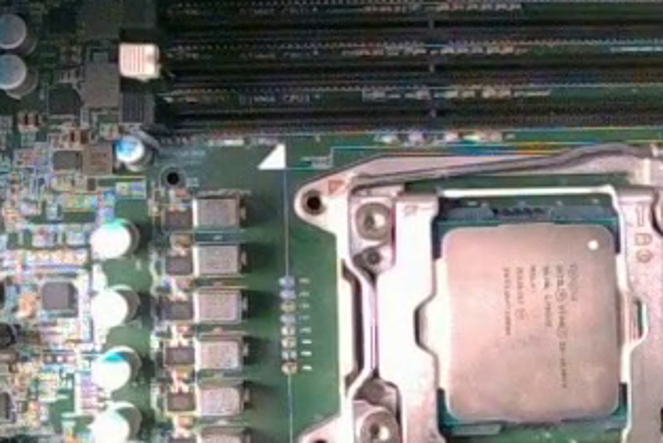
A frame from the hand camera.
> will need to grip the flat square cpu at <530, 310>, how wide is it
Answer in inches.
Approximately 1.7 inches.
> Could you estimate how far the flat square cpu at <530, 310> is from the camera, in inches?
The camera is 7.3 inches from the flat square cpu at <530, 310>.
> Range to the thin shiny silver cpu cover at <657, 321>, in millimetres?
That's 187 millimetres.
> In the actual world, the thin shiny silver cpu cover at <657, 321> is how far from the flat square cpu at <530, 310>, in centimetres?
About 2.9 centimetres apart.
